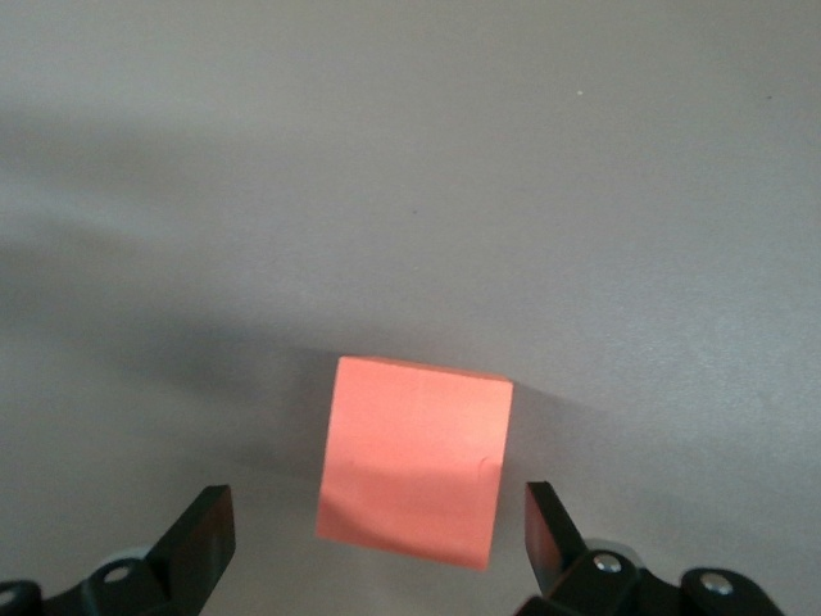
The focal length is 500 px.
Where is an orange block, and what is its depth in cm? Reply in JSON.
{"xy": [414, 454], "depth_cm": 16.2}
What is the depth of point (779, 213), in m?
0.21
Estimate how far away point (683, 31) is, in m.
0.22
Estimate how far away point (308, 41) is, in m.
0.24
